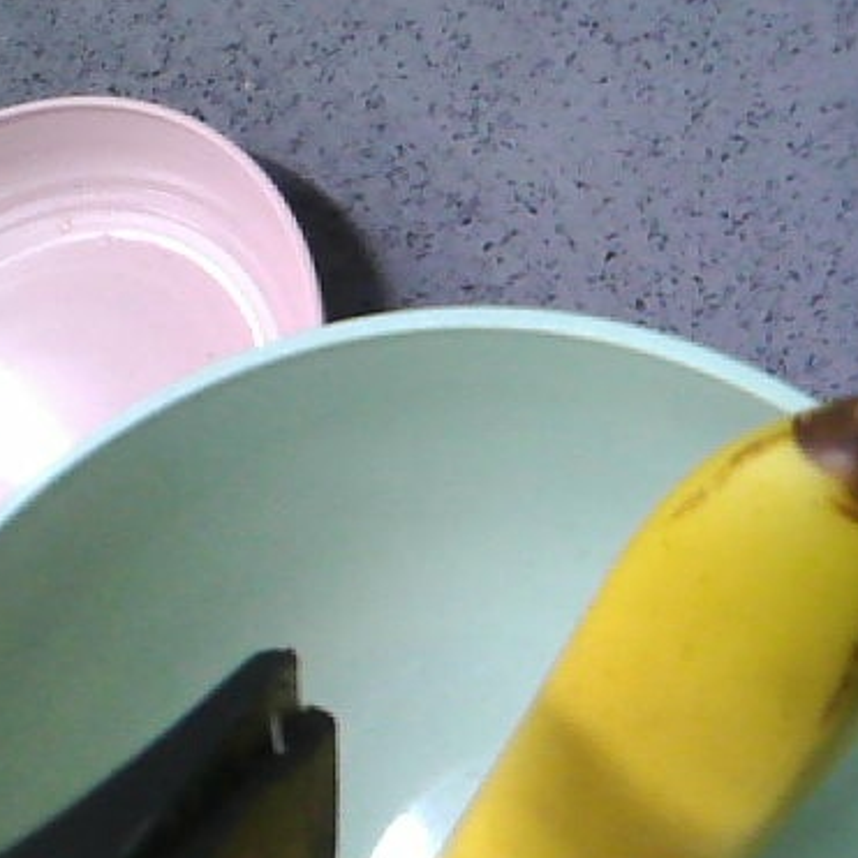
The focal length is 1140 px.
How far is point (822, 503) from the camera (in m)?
0.12
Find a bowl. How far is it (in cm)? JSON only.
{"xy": [398, 496], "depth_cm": 20.1}
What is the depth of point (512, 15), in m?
0.31
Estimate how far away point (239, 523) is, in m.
0.20
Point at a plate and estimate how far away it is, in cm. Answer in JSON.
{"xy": [61, 255], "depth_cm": 32.0}
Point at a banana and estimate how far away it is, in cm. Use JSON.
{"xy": [727, 660], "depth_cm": 12.9}
